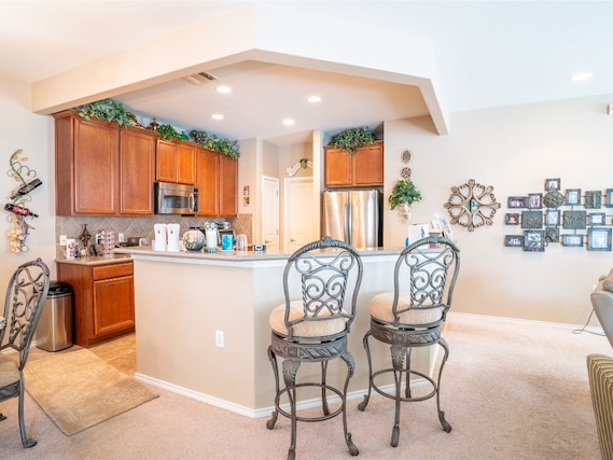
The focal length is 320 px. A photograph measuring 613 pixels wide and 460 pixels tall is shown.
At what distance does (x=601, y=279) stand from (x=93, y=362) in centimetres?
424

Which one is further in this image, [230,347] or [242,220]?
[242,220]

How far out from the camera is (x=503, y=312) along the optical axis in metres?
4.30

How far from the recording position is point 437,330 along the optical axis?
6.73 feet

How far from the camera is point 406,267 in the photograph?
2.56 meters

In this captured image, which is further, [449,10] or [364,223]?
[364,223]

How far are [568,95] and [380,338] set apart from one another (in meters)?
3.93

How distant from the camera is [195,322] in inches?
93.3

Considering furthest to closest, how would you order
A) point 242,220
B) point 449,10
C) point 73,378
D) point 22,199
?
point 242,220 → point 22,199 → point 73,378 → point 449,10

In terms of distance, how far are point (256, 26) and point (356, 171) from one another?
3.13 m

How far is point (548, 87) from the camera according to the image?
12.0 feet

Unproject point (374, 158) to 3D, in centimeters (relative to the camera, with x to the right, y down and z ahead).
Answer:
(102, -108, 489)

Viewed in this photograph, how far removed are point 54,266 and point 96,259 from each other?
496 mm

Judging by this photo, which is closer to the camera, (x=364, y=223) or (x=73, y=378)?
(x=73, y=378)

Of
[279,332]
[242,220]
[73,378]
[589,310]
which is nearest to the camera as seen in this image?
[279,332]

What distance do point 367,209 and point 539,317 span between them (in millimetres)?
2543

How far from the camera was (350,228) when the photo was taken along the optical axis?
15.5 feet

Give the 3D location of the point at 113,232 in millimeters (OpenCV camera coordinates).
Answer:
(-2492, 25, 4101)

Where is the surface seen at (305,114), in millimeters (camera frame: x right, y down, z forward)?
(-18, -1538, 4293)

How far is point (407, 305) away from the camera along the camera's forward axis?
1994 mm

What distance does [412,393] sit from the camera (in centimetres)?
251

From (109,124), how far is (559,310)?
586 cm

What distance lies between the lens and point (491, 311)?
4.35m
